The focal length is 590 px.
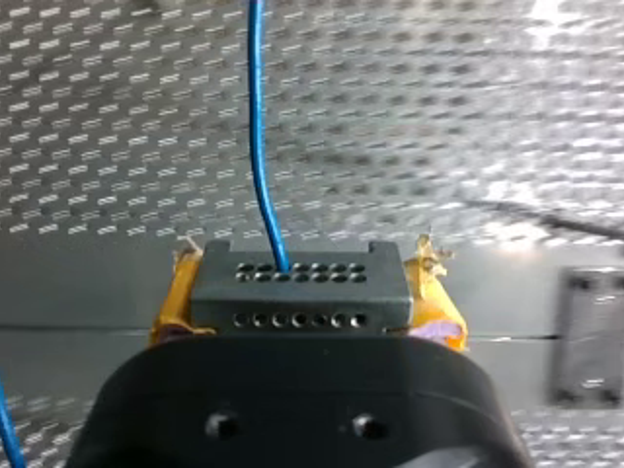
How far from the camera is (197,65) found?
15.82 inches

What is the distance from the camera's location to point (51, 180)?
0.413 m

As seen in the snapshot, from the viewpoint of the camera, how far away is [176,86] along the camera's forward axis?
404 millimetres

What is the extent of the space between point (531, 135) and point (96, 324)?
1.104 ft

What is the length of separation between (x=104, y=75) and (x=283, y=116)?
12.5cm

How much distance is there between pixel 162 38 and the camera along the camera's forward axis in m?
0.400

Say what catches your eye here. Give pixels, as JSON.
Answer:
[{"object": "grey connector", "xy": [301, 283]}, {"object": "blue cable", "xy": [258, 117]}]

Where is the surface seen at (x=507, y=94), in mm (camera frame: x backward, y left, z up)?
(-407, -134, 95)

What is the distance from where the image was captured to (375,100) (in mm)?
407

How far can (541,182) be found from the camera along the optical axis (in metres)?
0.415

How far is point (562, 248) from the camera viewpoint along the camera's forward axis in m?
0.420

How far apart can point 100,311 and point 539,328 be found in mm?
318

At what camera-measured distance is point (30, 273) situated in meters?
0.421

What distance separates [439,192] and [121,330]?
25.0cm

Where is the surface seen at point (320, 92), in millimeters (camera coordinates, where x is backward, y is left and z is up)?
(-405, -6, 97)
